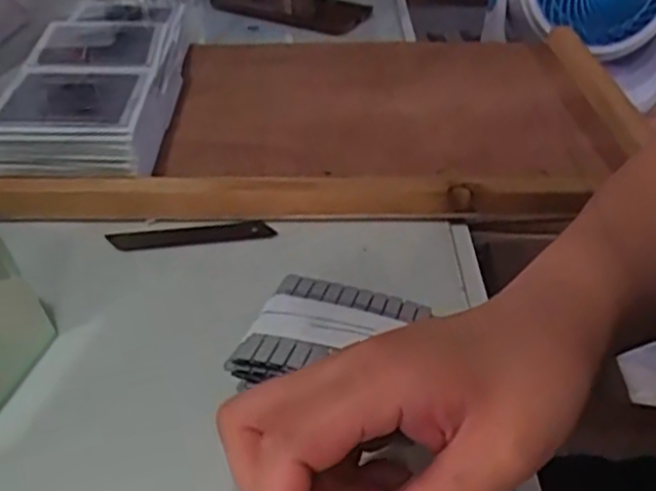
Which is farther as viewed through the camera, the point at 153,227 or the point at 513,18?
the point at 513,18

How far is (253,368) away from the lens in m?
0.342

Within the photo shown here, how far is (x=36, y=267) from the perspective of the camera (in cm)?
43.2

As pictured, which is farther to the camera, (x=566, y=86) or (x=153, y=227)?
(x=566, y=86)

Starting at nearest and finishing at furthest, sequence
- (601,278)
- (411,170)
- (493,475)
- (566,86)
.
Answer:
1. (493,475)
2. (601,278)
3. (411,170)
4. (566,86)

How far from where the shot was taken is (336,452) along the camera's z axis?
0.737 ft

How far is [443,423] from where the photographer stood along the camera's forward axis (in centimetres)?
23.8

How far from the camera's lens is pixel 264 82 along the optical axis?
644 mm

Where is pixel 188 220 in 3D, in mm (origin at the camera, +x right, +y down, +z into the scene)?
(-89, -16, 476)

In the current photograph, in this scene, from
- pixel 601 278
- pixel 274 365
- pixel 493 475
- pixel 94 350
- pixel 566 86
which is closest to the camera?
pixel 493 475

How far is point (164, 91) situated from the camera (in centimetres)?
55.9

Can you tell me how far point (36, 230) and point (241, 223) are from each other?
13.0cm

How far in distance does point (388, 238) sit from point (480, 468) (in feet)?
0.828

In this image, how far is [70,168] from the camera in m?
0.472

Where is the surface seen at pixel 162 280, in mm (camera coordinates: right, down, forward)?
(-99, 21, 442)

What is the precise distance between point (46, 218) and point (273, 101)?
0.706 ft

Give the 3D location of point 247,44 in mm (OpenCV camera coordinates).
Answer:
(-78, -195, 725)

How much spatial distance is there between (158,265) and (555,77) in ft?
1.263

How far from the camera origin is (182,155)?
1.722 feet

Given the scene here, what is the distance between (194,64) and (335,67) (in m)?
0.128

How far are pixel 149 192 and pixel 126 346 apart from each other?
0.361ft

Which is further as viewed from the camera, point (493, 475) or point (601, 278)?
point (601, 278)

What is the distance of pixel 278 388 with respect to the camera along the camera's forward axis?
251 mm
